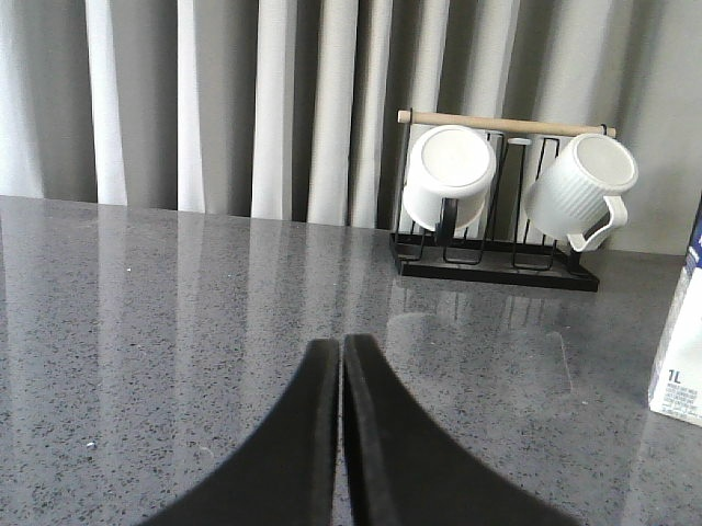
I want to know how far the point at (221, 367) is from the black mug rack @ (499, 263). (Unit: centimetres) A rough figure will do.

39

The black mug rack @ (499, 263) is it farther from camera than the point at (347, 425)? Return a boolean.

True

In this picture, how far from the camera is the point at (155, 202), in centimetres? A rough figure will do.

81

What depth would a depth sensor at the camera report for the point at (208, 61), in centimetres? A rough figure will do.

73

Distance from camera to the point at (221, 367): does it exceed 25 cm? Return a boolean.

True

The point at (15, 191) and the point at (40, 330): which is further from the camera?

point at (15, 191)

